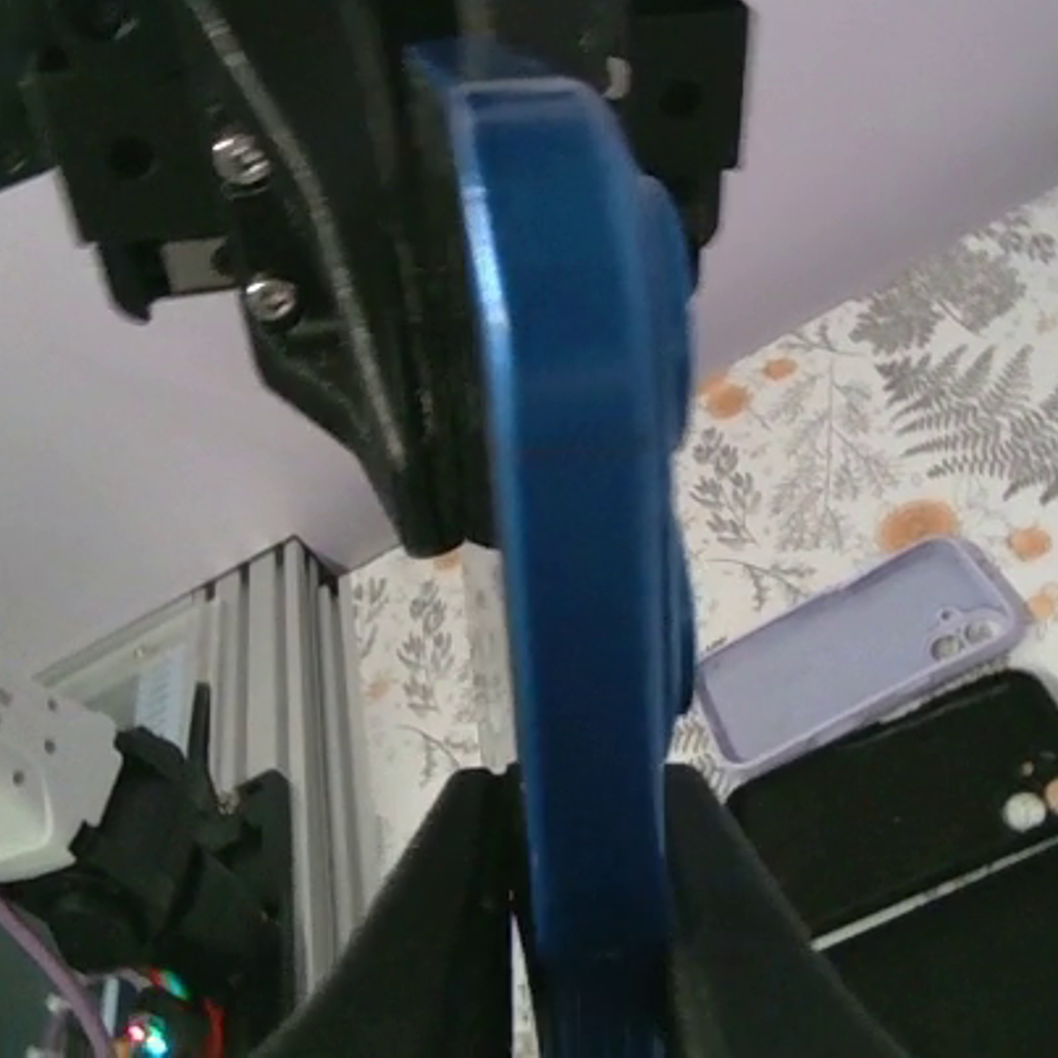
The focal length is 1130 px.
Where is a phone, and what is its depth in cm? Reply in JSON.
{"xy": [951, 783], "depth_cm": 47.2}
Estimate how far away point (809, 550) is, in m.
0.606
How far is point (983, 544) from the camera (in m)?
0.558
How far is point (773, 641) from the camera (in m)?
0.572
